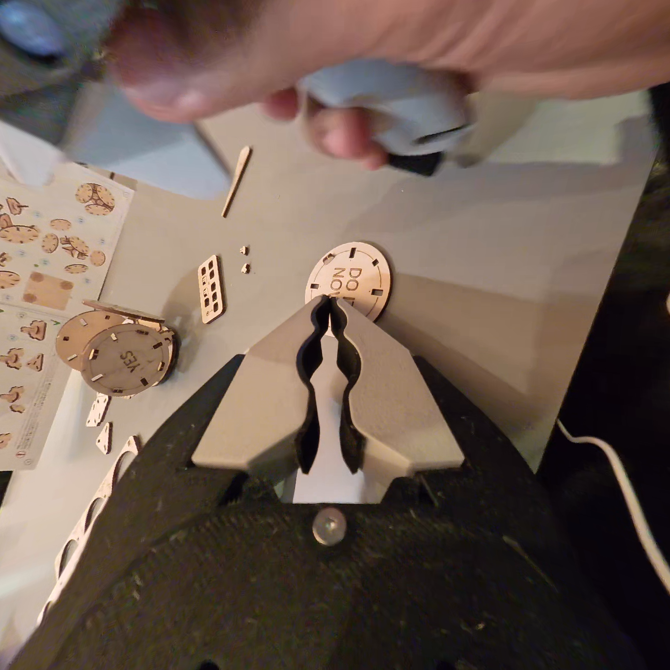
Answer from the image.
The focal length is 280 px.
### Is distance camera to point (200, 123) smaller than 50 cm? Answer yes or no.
yes

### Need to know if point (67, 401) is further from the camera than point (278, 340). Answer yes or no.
yes

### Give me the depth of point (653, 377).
approx. 8.5 cm

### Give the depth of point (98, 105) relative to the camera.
approx. 7.1 cm

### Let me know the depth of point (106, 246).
approx. 35.8 cm

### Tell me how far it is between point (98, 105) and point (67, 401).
approx. 42.9 cm

